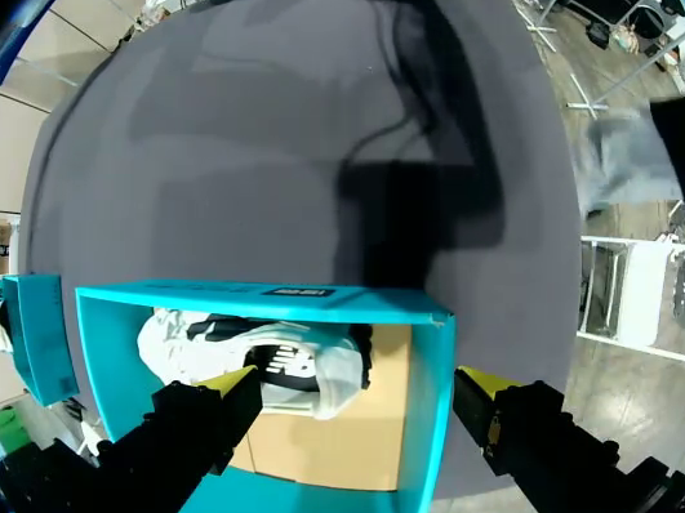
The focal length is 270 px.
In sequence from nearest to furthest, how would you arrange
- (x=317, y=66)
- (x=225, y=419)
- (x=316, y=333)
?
1. (x=225, y=419)
2. (x=316, y=333)
3. (x=317, y=66)

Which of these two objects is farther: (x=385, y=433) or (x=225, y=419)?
(x=385, y=433)

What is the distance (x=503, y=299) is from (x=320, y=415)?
0.772 ft

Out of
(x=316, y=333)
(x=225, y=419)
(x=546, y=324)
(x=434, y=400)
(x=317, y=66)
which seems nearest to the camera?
(x=225, y=419)

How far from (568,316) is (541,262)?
0.09 meters

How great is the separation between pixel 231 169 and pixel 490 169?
320 mm

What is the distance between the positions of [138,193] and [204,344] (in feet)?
0.98

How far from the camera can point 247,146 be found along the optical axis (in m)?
0.32

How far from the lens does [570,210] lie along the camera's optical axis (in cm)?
26.2

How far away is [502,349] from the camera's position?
27.0 centimetres

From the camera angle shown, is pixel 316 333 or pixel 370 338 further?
pixel 370 338

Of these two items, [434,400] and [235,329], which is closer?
[434,400]

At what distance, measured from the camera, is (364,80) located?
0.30m

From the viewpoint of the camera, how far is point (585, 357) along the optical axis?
913 mm

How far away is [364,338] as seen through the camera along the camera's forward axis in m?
0.28

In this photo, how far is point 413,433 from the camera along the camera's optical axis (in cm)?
22.3

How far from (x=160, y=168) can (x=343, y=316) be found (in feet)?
1.24

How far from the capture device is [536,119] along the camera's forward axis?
0.27 metres

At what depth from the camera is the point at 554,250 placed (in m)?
0.27

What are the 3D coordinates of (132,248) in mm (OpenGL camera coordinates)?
(-336, 17, -340)

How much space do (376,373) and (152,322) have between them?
269 mm

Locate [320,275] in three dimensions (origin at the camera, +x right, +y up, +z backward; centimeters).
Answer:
(-2.4, -2.0, -29.9)

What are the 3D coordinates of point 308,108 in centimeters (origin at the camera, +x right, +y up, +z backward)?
(-4.4, 18.6, -30.7)
